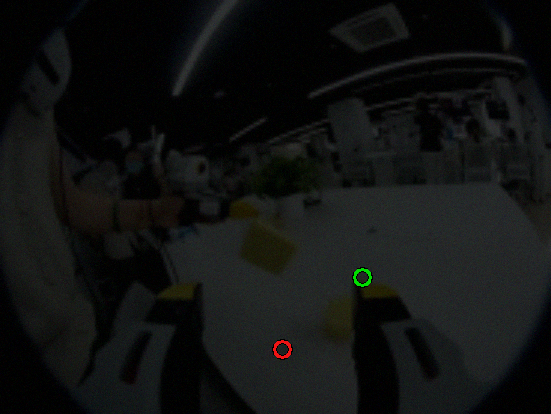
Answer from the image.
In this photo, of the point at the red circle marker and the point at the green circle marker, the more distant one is the point at the green circle marker.
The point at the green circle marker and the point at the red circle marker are 249 mm apart.
